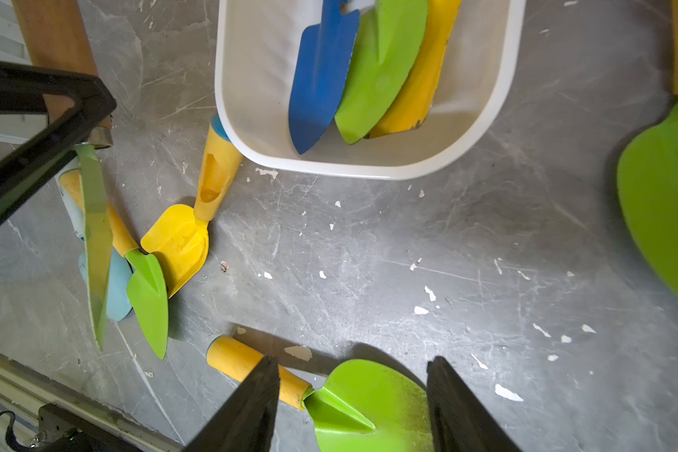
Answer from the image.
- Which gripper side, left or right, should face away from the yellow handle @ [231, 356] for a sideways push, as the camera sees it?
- Right
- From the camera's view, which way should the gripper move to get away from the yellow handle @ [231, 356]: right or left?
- Right
